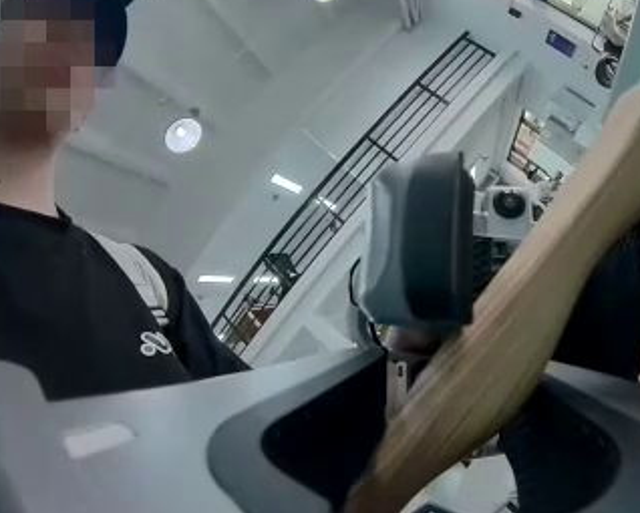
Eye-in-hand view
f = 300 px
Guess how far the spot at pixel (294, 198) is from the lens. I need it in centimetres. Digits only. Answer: 765.0
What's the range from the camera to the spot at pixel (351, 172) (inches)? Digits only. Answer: 199.7
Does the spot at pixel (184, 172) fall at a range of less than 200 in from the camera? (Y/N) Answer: N
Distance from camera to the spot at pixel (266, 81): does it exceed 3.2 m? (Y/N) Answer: Y
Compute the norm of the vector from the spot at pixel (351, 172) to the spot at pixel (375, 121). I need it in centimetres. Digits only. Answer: 103.2
